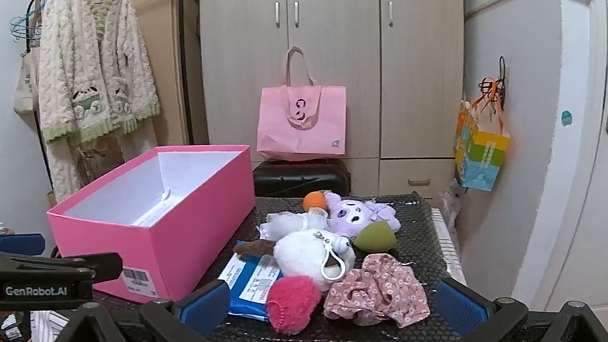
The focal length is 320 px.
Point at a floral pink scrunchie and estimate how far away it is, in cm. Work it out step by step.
Location: (380, 292)
Edge pixels: (331, 287), (425, 292)
Size in pixels = sqrt((425 - 331)^2 + (292 - 287)^2) = 94 px
Real size: about 9.7 cm
Depth = focal length * real size / size in pixels = 320 * 9.7 / 94 = 33.0 cm
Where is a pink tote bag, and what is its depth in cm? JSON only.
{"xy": [302, 122], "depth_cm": 110.1}
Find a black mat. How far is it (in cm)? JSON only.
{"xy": [415, 213], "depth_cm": 50.4}
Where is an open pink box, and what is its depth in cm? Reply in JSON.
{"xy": [173, 239], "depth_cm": 31.0}
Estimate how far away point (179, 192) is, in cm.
57.4
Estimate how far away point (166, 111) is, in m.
1.284
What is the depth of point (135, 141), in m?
1.218
